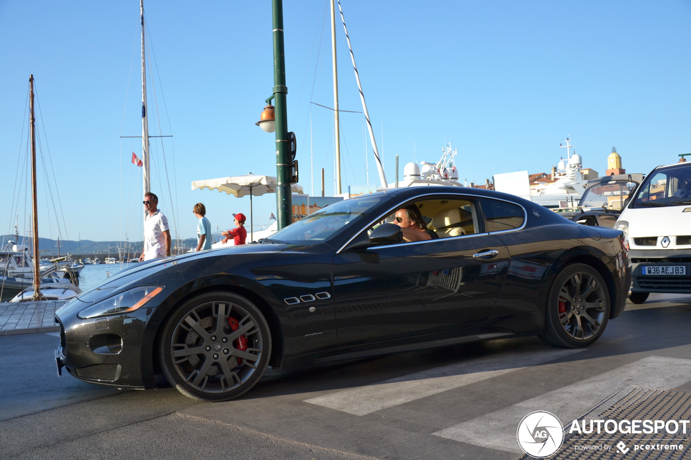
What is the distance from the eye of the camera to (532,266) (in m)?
4.71

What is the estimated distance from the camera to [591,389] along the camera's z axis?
3.62 m

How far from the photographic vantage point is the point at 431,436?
113 inches

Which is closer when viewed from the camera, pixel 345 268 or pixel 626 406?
pixel 626 406

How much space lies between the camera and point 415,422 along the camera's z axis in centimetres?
312

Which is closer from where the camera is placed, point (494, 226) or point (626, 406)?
point (626, 406)

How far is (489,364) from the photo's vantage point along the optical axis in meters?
4.46

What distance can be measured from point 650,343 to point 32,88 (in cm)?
2093

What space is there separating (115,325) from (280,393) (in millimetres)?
1159

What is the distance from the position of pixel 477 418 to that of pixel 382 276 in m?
1.22

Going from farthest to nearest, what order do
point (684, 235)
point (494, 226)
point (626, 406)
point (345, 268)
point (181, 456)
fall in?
point (684, 235) → point (494, 226) → point (345, 268) → point (626, 406) → point (181, 456)

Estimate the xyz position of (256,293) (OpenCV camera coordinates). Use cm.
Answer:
(-58, 41, 369)

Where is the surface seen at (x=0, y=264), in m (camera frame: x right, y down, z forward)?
(-26.28, 2.61, 43.25)

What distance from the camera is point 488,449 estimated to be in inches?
105

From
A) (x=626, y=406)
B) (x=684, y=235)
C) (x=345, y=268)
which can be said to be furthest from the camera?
(x=684, y=235)

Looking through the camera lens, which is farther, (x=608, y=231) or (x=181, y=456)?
(x=608, y=231)

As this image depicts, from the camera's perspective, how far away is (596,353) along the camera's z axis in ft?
15.6

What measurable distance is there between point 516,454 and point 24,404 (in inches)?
122

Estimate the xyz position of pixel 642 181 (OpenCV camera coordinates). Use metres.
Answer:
(4.28, -0.70, 8.20)

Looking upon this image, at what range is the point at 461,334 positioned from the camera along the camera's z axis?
4383mm

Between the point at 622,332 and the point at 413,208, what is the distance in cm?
275

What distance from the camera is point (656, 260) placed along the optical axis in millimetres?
7074

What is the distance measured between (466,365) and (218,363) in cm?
197
